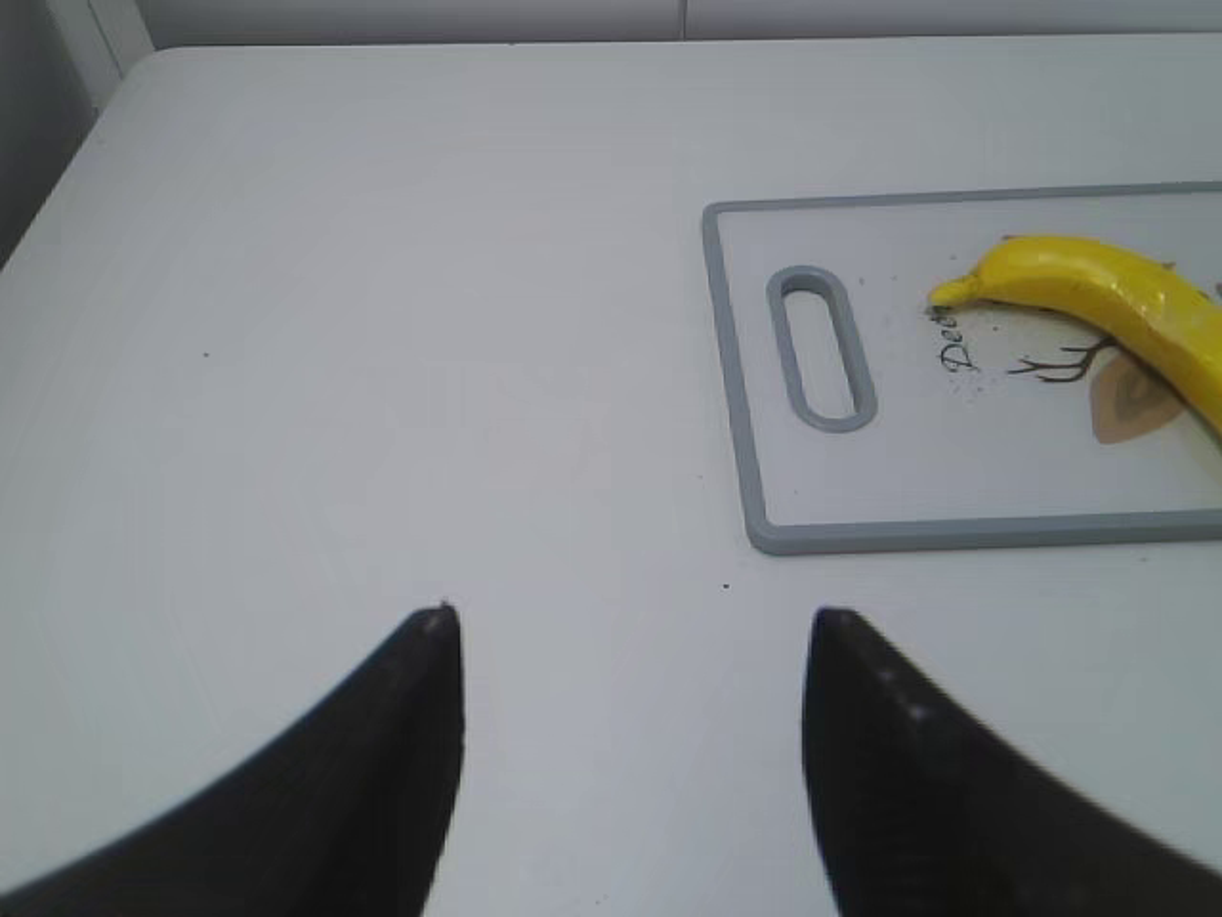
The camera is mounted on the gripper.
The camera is 0.337 m above the table.
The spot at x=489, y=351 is 0.000 m above the table.
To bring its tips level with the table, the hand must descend 0.223 m.
